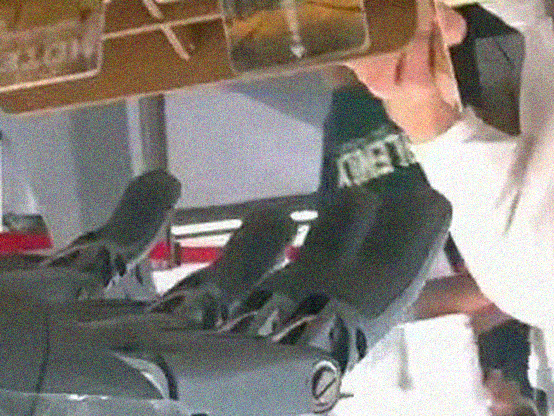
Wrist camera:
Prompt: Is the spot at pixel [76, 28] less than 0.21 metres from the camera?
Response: No.

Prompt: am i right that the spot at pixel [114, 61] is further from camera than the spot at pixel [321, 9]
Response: Yes.

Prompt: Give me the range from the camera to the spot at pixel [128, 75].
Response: ~0.318 metres.

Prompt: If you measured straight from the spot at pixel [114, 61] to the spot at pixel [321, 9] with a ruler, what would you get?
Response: ~0.103 metres.

